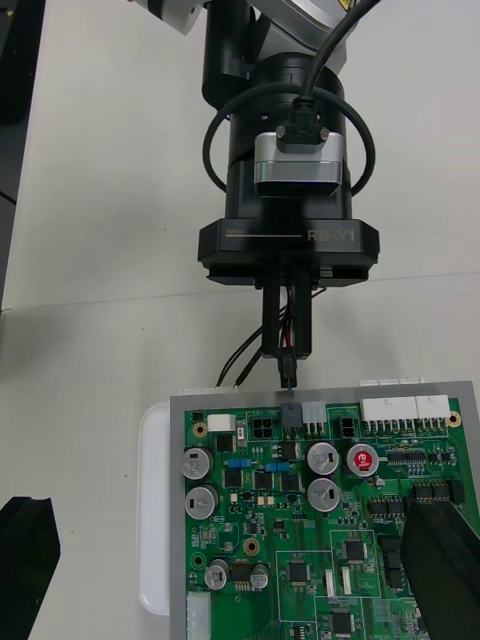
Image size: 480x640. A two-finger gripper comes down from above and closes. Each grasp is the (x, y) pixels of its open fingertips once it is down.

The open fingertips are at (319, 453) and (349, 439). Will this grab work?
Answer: No

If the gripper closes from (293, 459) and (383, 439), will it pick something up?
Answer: Yes

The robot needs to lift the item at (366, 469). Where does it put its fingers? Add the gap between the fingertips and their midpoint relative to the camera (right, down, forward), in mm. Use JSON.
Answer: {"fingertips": [[288, 459], [382, 428]], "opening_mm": 59, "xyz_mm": [60, 74, 236]}

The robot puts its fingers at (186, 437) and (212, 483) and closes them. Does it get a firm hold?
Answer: No

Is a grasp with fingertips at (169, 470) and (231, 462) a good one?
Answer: Yes

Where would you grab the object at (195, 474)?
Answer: [[174, 464], [224, 455]]

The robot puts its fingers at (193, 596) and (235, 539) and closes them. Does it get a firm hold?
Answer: Yes

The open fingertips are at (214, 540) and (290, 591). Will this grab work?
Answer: No

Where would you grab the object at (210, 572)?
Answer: [[214, 603], [223, 540]]

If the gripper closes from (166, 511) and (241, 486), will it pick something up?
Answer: Yes

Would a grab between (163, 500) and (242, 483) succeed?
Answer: Yes

